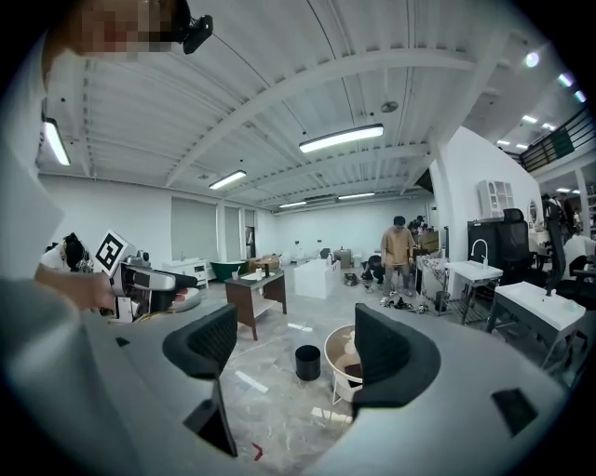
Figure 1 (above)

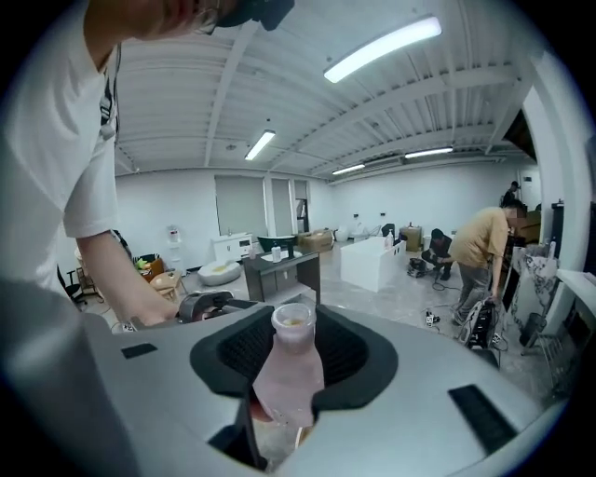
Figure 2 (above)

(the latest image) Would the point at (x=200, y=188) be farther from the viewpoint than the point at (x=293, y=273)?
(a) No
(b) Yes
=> b
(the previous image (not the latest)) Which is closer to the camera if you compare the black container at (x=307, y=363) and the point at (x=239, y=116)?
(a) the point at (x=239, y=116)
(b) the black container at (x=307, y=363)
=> b
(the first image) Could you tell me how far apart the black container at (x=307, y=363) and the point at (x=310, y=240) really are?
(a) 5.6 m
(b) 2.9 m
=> a
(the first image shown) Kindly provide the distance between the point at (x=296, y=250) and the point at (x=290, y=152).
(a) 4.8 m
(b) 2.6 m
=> a
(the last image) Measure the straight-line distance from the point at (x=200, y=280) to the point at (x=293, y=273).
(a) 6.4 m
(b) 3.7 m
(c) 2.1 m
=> c
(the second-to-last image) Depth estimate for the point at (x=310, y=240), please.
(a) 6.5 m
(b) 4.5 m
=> a
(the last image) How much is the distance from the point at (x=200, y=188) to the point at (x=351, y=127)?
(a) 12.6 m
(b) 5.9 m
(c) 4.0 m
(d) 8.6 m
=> c
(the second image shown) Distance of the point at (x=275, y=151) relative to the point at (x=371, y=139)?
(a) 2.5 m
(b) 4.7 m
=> a
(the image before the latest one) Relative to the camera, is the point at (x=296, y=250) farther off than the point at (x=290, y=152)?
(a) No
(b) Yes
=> b
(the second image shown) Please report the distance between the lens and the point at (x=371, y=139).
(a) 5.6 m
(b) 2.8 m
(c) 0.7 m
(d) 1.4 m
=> b
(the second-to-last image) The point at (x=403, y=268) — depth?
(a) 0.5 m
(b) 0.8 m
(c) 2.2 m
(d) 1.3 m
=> c
